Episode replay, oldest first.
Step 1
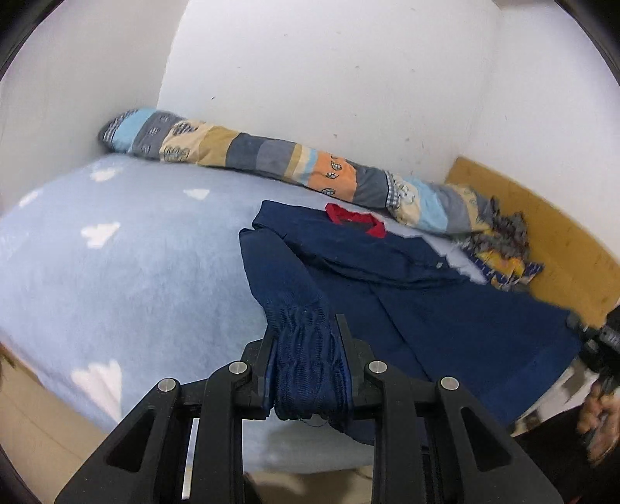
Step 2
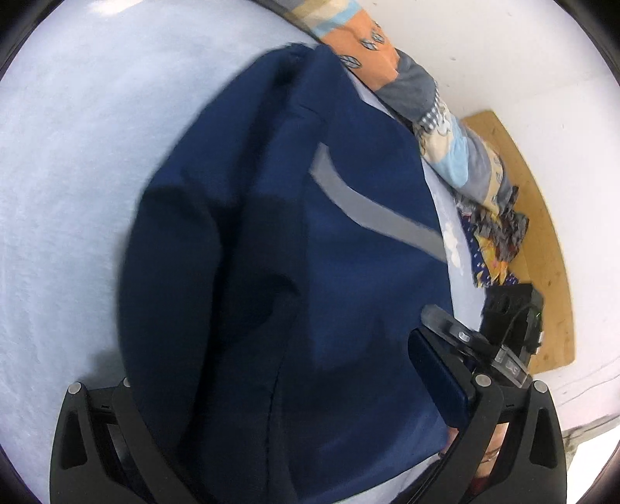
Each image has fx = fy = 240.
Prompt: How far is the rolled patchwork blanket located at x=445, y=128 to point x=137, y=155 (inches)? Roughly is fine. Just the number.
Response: 28

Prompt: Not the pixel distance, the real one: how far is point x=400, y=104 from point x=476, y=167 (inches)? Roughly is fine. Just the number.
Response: 15

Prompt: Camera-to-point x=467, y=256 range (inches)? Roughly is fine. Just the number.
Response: 25

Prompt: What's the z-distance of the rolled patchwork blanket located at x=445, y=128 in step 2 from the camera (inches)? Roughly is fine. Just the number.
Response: 21

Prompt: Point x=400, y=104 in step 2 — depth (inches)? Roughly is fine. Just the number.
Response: 18

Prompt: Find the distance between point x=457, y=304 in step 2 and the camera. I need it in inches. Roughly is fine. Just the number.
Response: 17

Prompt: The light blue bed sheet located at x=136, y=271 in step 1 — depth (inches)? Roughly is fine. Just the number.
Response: 11

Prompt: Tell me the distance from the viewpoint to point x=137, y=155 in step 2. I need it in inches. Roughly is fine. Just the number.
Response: 4

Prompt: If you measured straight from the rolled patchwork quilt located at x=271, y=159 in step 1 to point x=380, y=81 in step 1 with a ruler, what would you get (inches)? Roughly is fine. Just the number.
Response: 37

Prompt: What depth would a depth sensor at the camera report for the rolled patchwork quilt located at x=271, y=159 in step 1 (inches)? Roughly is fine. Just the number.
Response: 32

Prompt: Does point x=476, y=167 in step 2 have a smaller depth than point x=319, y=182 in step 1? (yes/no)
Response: yes

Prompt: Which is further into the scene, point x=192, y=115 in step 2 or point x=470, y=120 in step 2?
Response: point x=470, y=120 in step 2

